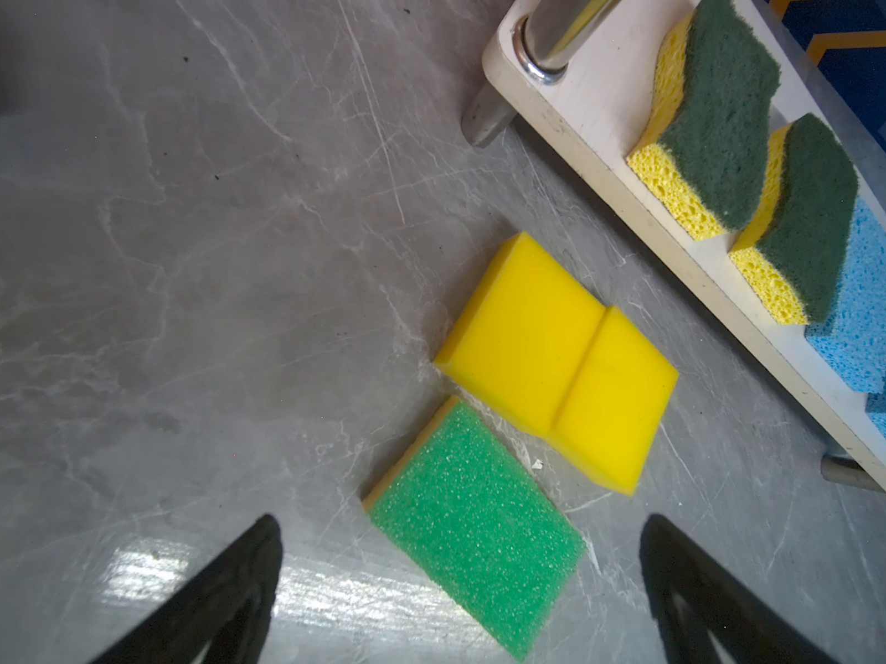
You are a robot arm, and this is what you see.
grip width for the plain yellow foam sponge block near (544,353): 9 centimeters
point-to-point distance the plain yellow foam sponge block near (544,353)–the green sponge near (456,503): 9 centimeters
camera-to-green sponge near (456,503) distance: 19 centimeters
